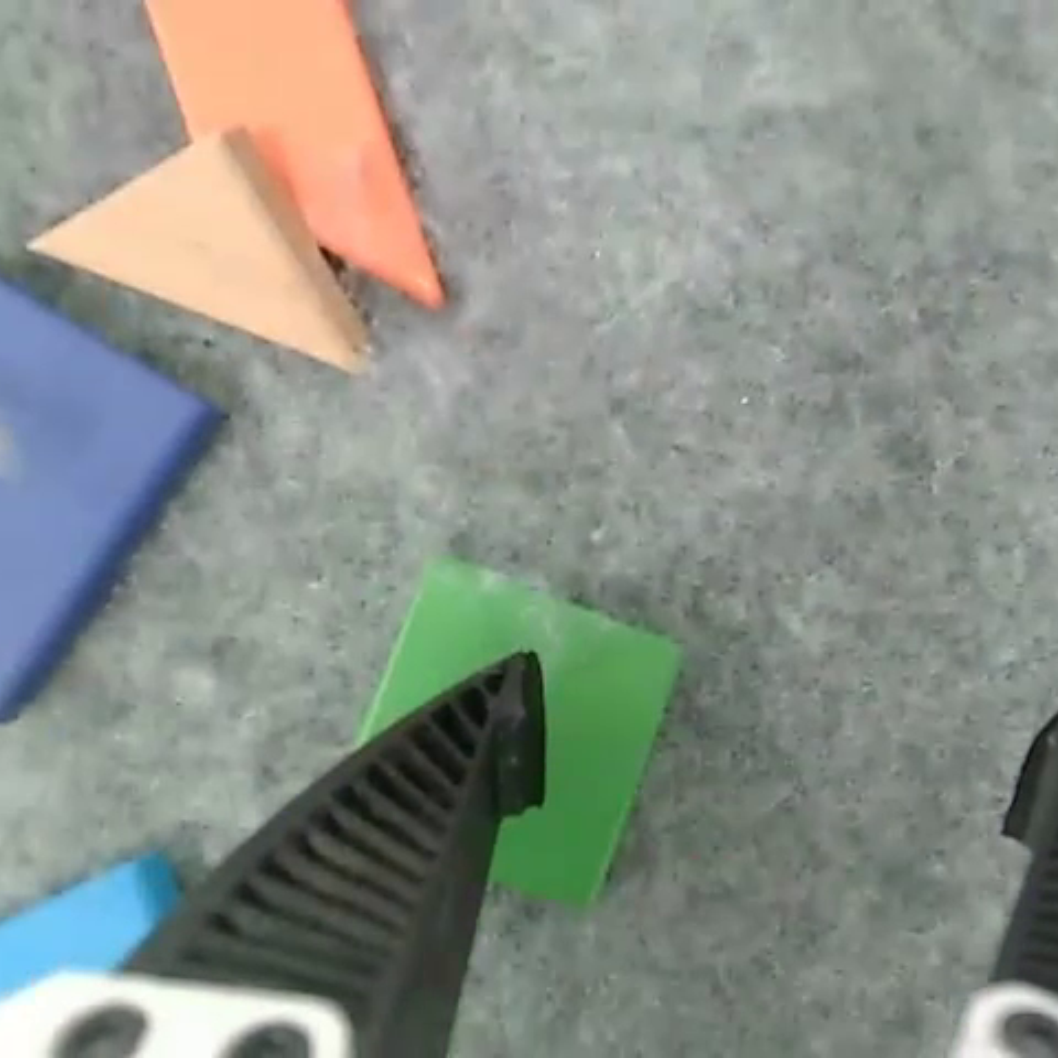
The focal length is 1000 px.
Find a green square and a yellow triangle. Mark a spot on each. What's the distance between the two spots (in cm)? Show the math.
Green square: at (611, 673), depth: about 13.2 cm
Yellow triangle: at (206, 232), depth: about 13.4 cm
Offset in the image plane: about 8.0 cm
Depth offset = 13.4 - 13.2 = 0.2 cm
Straight-line distance = sqrt(offset in the image plane^2 + depth offset^2) = sqrt(8.0^2 + 0.2^2) = 8.0 cm
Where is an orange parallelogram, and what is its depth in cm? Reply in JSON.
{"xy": [274, 67], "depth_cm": 13.9}
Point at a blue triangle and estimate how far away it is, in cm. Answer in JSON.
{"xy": [62, 441], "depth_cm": 13.3}
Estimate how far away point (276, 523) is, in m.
0.14
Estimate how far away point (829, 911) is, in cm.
13.6
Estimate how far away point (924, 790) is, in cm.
13.9
